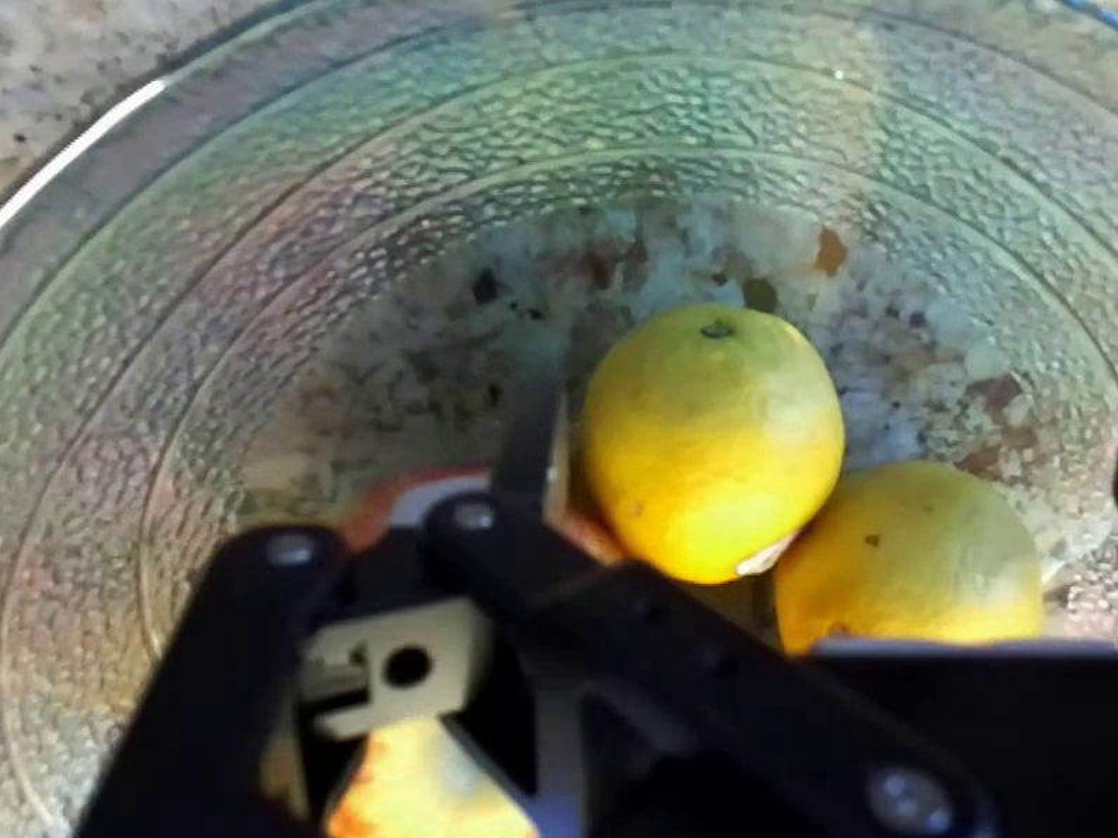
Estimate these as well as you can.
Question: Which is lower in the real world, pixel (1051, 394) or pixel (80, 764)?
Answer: It's pixel (1051, 394).

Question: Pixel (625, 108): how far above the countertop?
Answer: It's 2.1 inches up.

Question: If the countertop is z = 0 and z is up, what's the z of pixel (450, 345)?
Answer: It's 0.0 inches up.

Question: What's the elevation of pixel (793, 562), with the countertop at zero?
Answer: Its height is 1.9 inches.

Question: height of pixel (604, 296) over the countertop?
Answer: Its height is 0.0 inches.

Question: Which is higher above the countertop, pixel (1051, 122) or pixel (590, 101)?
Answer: Pixel (1051, 122) is higher.

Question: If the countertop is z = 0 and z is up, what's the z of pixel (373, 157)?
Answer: Its height is 2.4 inches.

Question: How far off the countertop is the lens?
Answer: It's 10.3 inches up.

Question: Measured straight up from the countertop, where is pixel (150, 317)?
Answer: It's 2.6 inches up.

